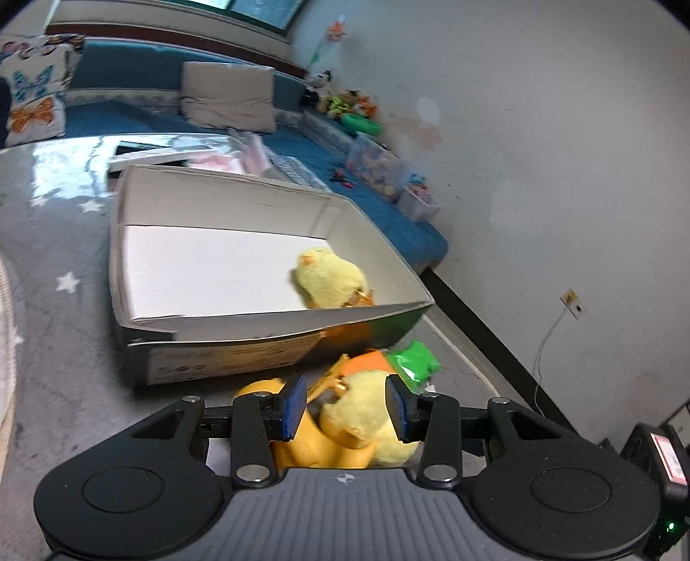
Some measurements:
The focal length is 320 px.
How far do you reckon pixel column 528, row 346 is from pixel column 417, row 102?
[A] 2.6 meters
[B] 1.1 meters
[C] 1.7 meters
[C]

depth from camera for pixel column 268, row 357
(Unit: m)
0.2 meters

So how far away from us is pixel column 528, row 346 in this picture?
[A] 1.7 meters
[B] 0.9 meters
[A]

What depth would a depth sensor at the camera report for pixel column 151, row 398?
[A] 0.1 meters
[B] 0.2 meters
[B]

